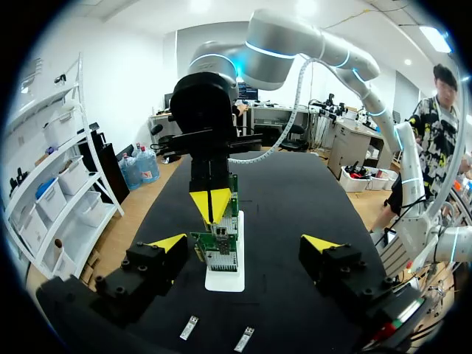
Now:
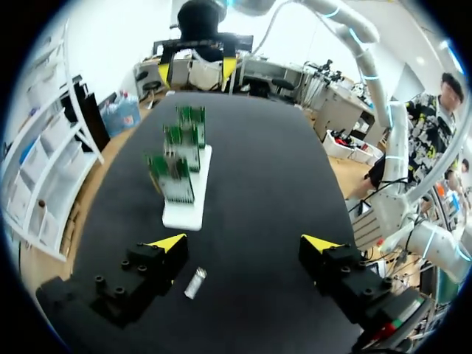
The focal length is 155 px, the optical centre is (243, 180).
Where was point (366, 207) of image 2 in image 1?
[391, 234]
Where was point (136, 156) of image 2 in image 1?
[166, 220]
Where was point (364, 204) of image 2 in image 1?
[389, 232]
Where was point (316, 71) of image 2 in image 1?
[320, 108]
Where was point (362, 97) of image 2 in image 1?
[367, 123]
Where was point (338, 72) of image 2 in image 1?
[341, 104]
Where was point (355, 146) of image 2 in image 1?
[370, 175]
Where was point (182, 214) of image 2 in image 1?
[224, 279]
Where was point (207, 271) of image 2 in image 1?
[254, 327]
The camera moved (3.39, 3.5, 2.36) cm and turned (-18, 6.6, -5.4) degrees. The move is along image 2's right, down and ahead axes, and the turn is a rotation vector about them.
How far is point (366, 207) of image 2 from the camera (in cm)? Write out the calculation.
Match in image 1: (391, 234)
Lens distortion: too large to triangulate
Depth ~ 88.2 cm
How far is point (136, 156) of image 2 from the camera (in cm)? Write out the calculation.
Match in image 1: (166, 220)
Lens distortion: too large to triangulate
Depth ~ 36.1 cm
